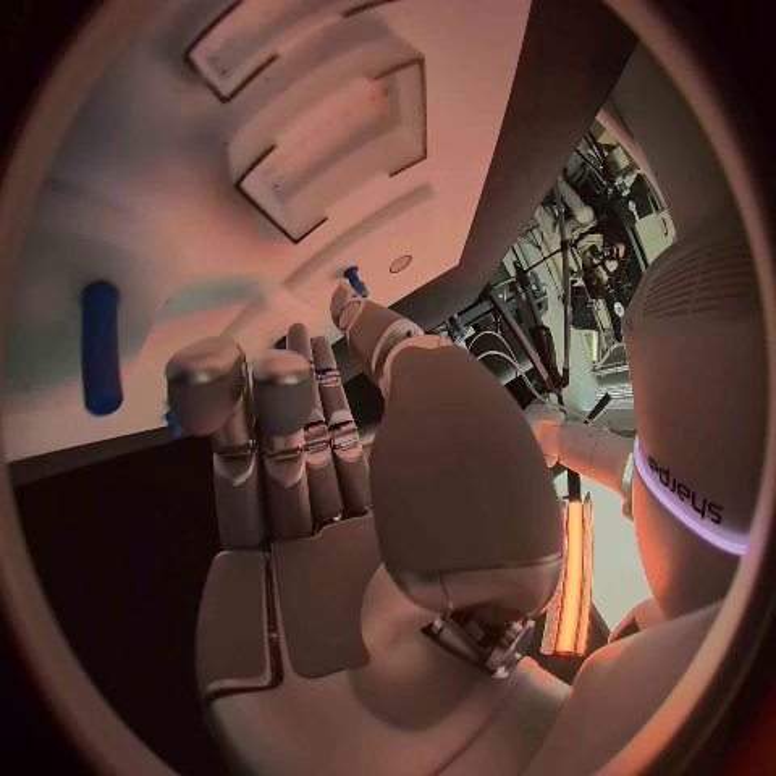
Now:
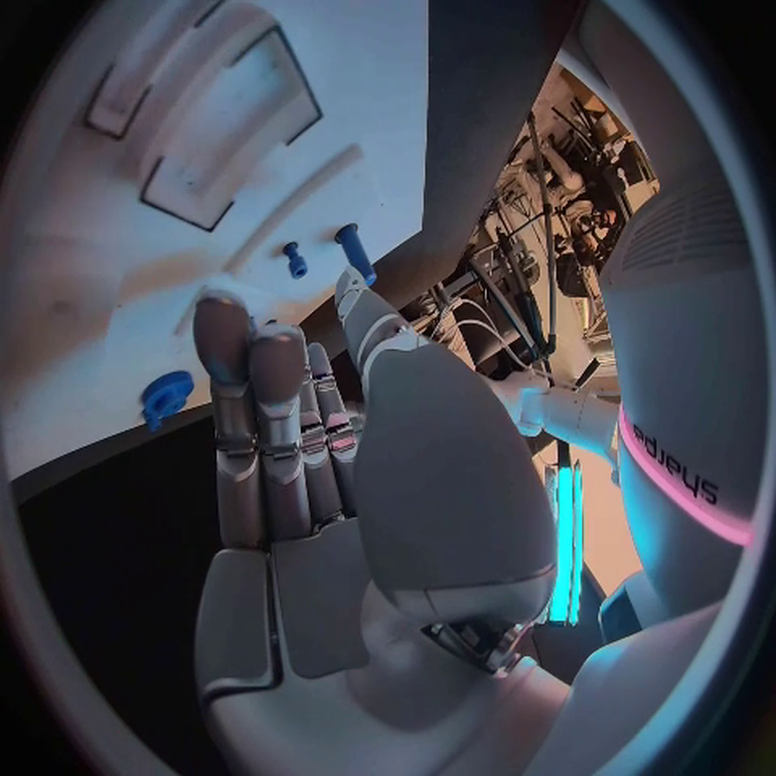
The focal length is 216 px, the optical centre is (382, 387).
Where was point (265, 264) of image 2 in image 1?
[324, 284]
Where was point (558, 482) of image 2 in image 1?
[568, 514]
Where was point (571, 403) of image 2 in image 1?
[586, 436]
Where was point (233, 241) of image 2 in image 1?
[300, 256]
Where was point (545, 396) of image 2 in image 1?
[561, 429]
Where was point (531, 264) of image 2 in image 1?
[543, 296]
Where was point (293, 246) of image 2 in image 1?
[354, 270]
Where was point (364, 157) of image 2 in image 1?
[435, 196]
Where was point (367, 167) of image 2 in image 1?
[433, 205]
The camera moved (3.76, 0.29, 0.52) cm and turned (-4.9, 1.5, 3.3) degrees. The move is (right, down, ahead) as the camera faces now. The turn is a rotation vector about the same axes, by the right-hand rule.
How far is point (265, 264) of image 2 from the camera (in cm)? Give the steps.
Match in image 1: (324, 284)
Lens distortion: too large to triangulate
Estimated depth ≈ 14.1 cm
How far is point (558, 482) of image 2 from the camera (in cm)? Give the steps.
Match in image 1: (568, 514)
Lens distortion: too large to triangulate
Estimated depth ≈ 50.8 cm
